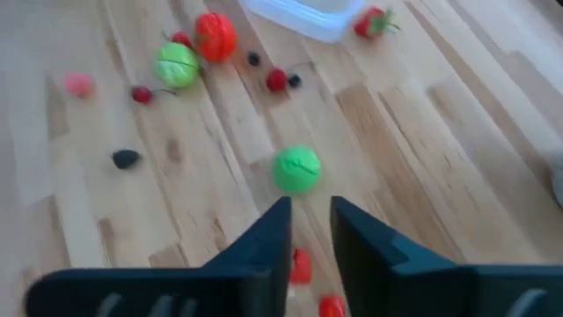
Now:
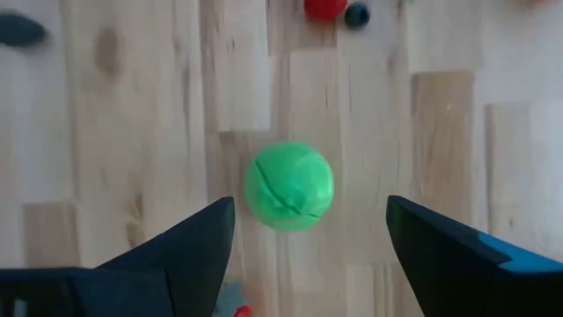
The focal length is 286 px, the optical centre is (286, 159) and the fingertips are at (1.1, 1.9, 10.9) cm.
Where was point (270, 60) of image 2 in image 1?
[260, 118]
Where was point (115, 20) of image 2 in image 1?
[173, 133]
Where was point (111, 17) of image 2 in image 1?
[171, 132]
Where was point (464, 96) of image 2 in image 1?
[364, 93]
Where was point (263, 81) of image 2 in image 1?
[261, 129]
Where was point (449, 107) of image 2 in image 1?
[359, 102]
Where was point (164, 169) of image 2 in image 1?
[225, 198]
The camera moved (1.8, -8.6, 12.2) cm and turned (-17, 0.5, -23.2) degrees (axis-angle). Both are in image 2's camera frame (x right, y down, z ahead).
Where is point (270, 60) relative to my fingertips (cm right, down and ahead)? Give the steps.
Same point in image 1: (260, 118)
Lens distortion: small
Without the rotation = (260, 118) rotated by (17, -0.5, 23.2) degrees = (293, 19)
Disparity in y = 19 - 60 = -41 px
Pixels from centre = 19 - 159 = -140 px
Depth = (focal length · move down - pixels from centre · move ahead) / disparity = (286 · (-8.6) - (-140) · 12.2) / (-41) = (-2459.6 - (-1708)) / (-41) = -751.6 / (-41) = 18.3 cm
Right of the camera = (x - centre x) · depth / focal length = (270 - 286) · 18.3 / 286 = -1.0 cm
Down from the camera = (y - centre y) · depth / focal length = (60 - 159) · 18.3 / 286 = -6.3 cm
From the fingertips = (right, down, depth) - fingertips = (-1.0, -6.3, 18.3) - (1.1, 1.9, 10.9) = (-2.1, -8.2, 7.4) cm
Would closing now pinch that exact spot? no
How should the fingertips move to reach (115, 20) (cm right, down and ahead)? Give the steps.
Same point in image 1: (173, 133)
Lens distortion: small
Without the rotation = (173, 133) rotated by (17, -0.5, 23.2) degrees = (198, -5)
Disparity in x = 198 - 115 = 83 px
Pixels from centre = 198 - 286 = -88 px
Depth = (focal length · move right - pixels from centre · move ahead) / disparity = (286 · 1.8 - (-88) · 12.2) / 83 = (514.8 - (-1073.6)) / 83 = 1588.4 / 83 = 19.1 cm
Right of the camera ≈ -11.6 cm
Down from the camera ≈ -9.3 cm
From the fingertips = (right, down, depth) - fingertips = (-11.6, -9.3, 19.1) - (1.1, 1.9, 10.9) = (-12.7, -11.2, 8.2) cm
Would closing now pinch that exact spot? no
